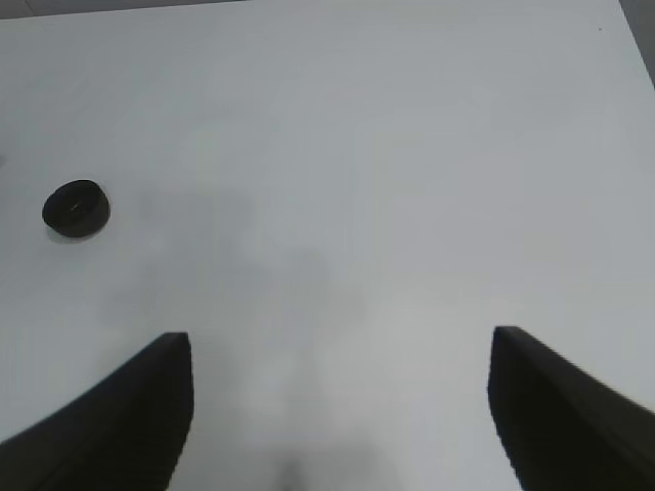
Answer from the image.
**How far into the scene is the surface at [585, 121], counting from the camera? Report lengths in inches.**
17.8

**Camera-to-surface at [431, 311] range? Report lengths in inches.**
14.5

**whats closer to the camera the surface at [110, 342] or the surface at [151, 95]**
surface at [110, 342]

